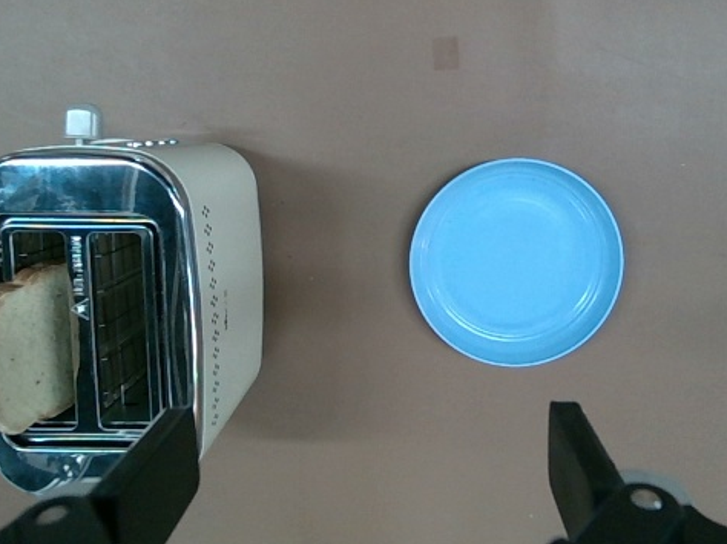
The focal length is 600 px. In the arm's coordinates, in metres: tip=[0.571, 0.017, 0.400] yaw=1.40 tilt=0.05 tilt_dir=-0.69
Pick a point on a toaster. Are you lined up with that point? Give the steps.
Toaster: at (152, 221)
Where the gripper would land: (414, 203)
Error right in the picture ~ -0.166 m
Error up in the picture ~ 0.018 m (measured in the arm's xy plane; from this camera angle, the point appears below the landing spot)
Picture right, in the arm's axes = (cos(yaw), sin(yaw)) = (cos(1.40), sin(1.40)) = (0.170, 0.985)
Picture up, in the arm's axes = (-sin(yaw), cos(yaw)) = (-0.985, 0.170)
Move = error right * picture right + error up * picture up = -0.166 * (0.170, 0.985) + 0.018 * (-0.985, 0.170) = (-0.046, -0.160) m
Goal = tip + move = (0.571, 0.017) + (-0.046, -0.160) = (0.525, -0.143) m
Distance to move = sqrt((-0.046)**2 + (-0.160)**2) = 0.166 m
Lined up (within 0.02 m)? 0.166 >= 0.02, so no
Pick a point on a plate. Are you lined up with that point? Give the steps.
Plate: at (517, 252)
Where the gripper would land: (414, 203)
Error right in the picture ~ 0.097 m
Error up in the picture ~ -0.046 m
Picture right, in the arm's axes = (cos(yaw), sin(yaw)) = (cos(1.40), sin(1.40)) = (0.170, 0.985)
Picture up, in the arm's axes = (-sin(yaw), cos(yaw)) = (-0.985, 0.170)
Move = error right * picture right + error up * picture up = 0.097 * (0.170, 0.985) + (-0.046) * (-0.985, 0.170) = (0.062, 0.088) m
Goal = tip + move = (0.571, 0.017) + (0.062, 0.088) = (0.633, 0.105) m
Distance to move = sqrt(0.062**2 + 0.088**2) = 0.108 m
Lined up (within 0.02 m)? 0.108 >= 0.02, so no
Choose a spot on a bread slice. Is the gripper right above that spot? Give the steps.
Bread slice: at (19, 340)
Where the gripper would land: (414, 203)
Error right in the picture ~ -0.249 m
Error up in the picture ~ -0.055 m
Picture right, in the arm's axes = (cos(yaw), sin(yaw)) = (cos(1.40), sin(1.40)) = (0.170, 0.985)
Picture up, in the arm's axes = (-sin(yaw), cos(yaw)) = (-0.985, 0.170)
Move = error right * picture right + error up * picture up = -0.249 * (0.170, 0.985) + (-0.055) * (-0.985, 0.170) = (0.012, -0.255) m
Goal = tip + move = (0.571, 0.017) + (0.012, -0.255) = (0.583, -0.238) m
Distance to move = sqrt(0.012**2 + (-0.255)**2) = 0.255 m
Lined up (within 0.02 m)? 0.255 >= 0.02, so no
